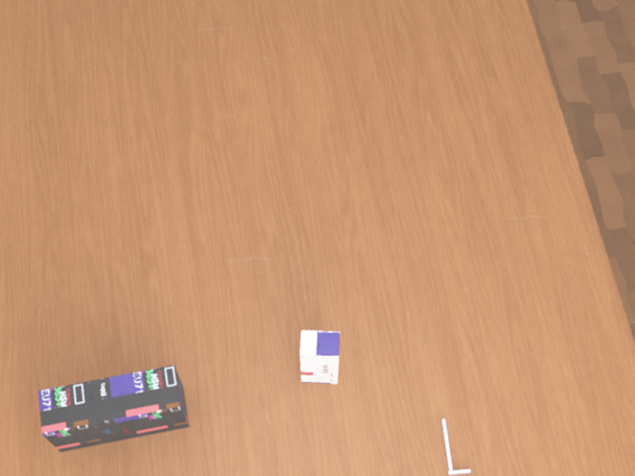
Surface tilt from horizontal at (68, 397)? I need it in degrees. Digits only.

0

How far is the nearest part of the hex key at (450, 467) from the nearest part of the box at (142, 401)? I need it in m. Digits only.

0.257

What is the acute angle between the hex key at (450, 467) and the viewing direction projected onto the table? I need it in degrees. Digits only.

5

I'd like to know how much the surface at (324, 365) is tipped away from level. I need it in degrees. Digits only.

90

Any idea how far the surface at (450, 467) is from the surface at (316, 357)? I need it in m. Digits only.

0.180

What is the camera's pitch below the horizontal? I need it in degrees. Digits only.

65

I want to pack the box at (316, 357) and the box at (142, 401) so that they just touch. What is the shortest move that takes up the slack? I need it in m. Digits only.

0.121

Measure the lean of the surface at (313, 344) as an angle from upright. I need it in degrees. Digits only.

90

